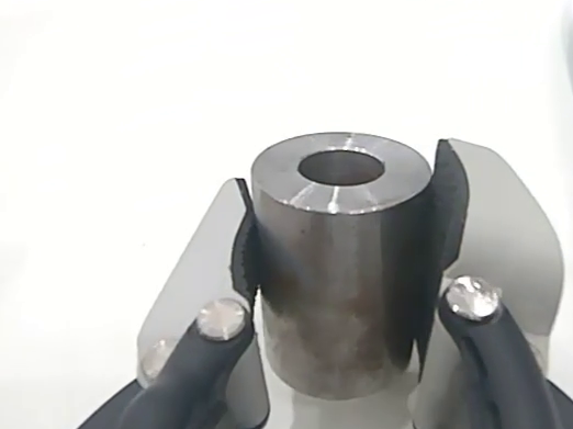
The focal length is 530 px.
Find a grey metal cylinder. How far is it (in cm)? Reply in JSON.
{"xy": [340, 203], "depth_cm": 9.4}
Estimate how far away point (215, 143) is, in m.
0.19
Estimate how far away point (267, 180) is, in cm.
10.1
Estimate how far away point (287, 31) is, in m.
0.22
